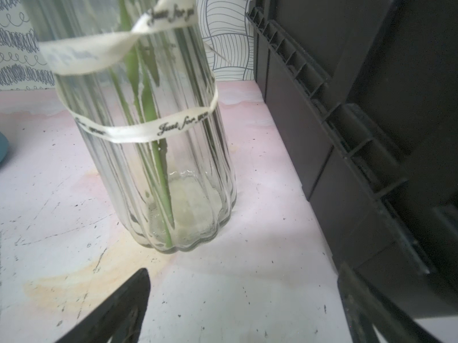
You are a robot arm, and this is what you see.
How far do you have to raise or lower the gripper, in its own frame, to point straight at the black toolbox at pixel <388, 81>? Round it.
up by 0.08 m

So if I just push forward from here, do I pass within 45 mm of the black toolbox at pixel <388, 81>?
no

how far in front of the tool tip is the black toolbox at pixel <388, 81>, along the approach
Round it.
about 0.04 m

